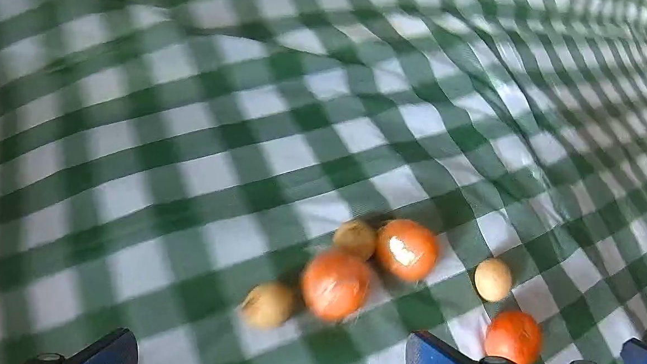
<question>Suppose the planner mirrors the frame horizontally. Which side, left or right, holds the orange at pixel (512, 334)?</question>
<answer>Left.</answer>
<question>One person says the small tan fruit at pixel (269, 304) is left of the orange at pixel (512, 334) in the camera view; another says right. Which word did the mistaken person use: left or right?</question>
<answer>Right.</answer>
